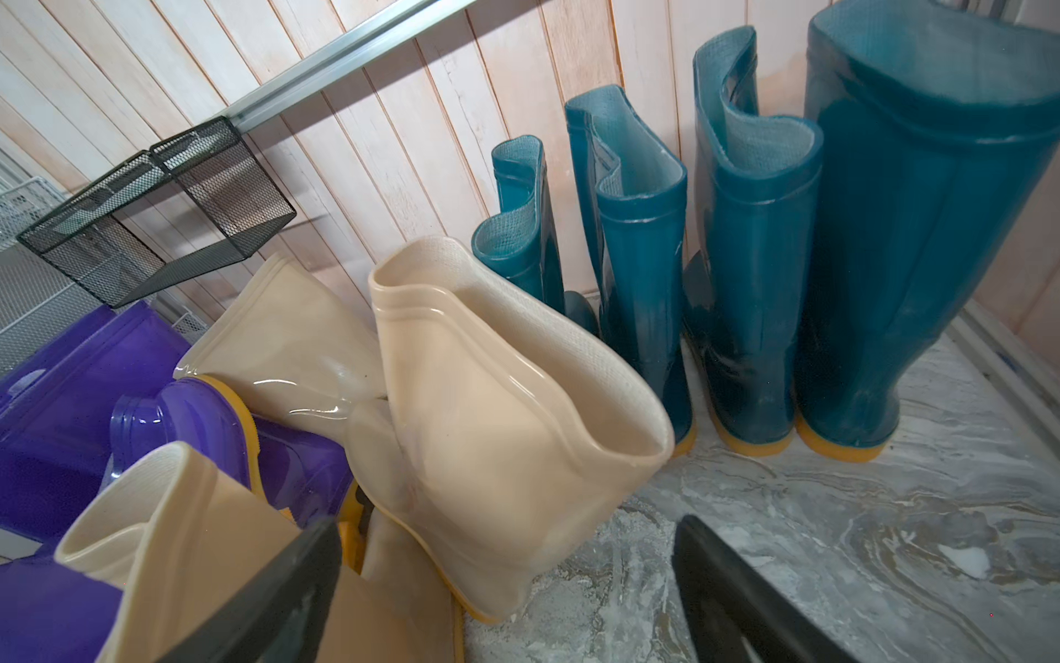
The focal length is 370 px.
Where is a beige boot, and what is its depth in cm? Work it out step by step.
Position in the image: (289, 346)
Edges: (226, 311), (347, 416)
Apparent size = √((347 − 226)² + (416 − 311)²) = 160 px
Real size ≈ 17.2 cm
Depth = focal length × real size ÷ apparent size = 370 × 17.2 ÷ 160 = 39.8 cm
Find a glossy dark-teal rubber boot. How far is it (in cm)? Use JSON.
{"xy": [631, 178], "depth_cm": 19.4}
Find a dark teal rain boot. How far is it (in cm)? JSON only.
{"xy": [759, 155], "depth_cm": 16.4}
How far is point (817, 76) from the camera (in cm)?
20.9
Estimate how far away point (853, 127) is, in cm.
17.6
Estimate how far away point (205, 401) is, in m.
0.357
